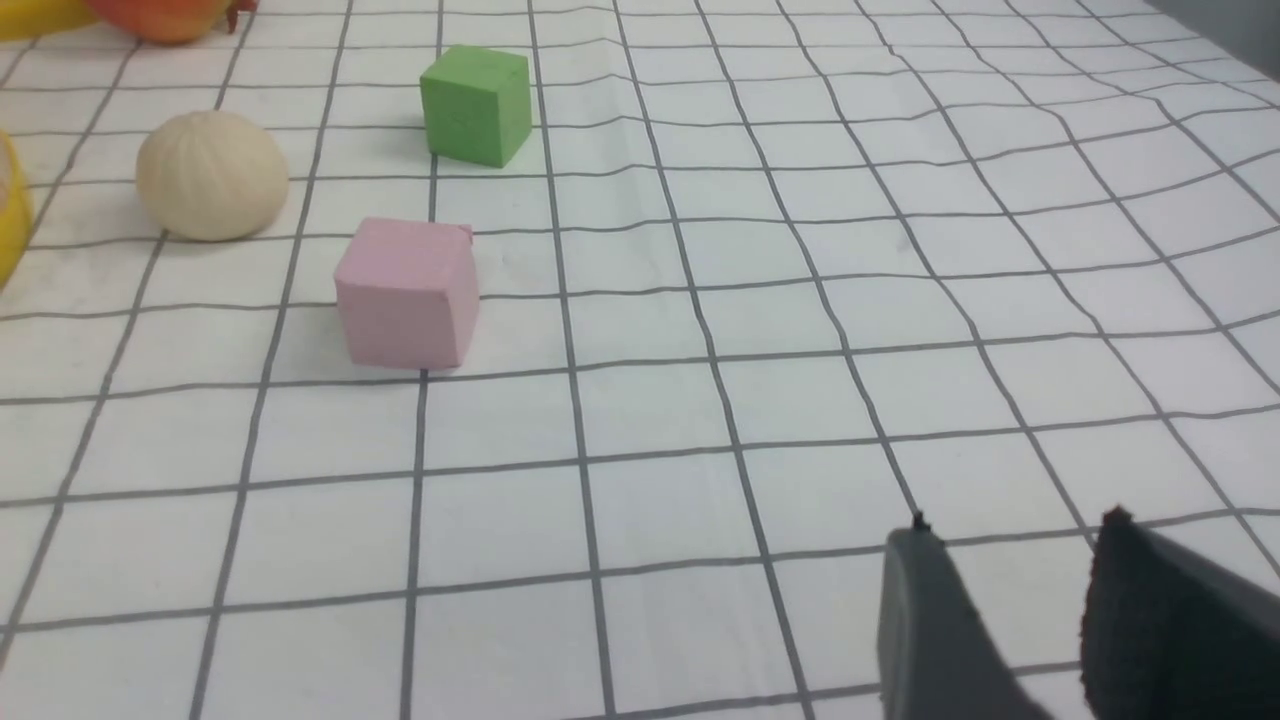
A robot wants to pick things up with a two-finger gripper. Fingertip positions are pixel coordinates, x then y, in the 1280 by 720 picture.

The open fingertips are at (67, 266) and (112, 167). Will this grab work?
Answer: No

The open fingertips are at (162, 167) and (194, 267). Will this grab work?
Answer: Yes

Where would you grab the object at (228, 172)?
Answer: [[113, 239], [327, 173]]

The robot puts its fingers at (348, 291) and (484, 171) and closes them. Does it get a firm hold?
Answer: No

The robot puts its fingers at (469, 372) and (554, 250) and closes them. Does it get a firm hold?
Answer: No

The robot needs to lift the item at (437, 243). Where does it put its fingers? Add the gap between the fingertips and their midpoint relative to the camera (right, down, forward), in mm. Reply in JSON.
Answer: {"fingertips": [[327, 308], [507, 320]], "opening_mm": 60, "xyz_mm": [-81, -21, 306]}

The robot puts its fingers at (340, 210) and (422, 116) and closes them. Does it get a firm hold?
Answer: No

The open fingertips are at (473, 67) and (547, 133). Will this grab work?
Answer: No

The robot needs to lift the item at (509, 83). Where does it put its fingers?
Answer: [[408, 109], [549, 156]]

